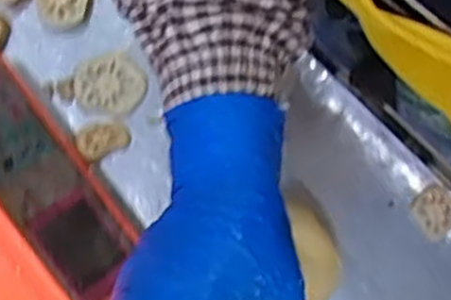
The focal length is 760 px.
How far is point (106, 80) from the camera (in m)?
0.605
